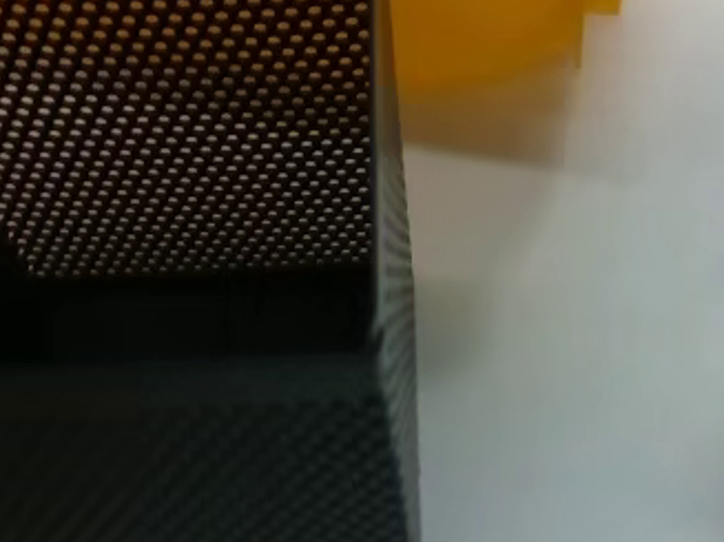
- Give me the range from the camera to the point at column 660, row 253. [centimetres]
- 26.1 cm.
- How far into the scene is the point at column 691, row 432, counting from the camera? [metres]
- 0.241 m.
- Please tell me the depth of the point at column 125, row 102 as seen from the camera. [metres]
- 0.209 m.
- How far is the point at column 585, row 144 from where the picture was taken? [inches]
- 10.8 in.
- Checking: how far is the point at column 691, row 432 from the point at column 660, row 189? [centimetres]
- 5.3 cm.
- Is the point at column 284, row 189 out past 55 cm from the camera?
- No.
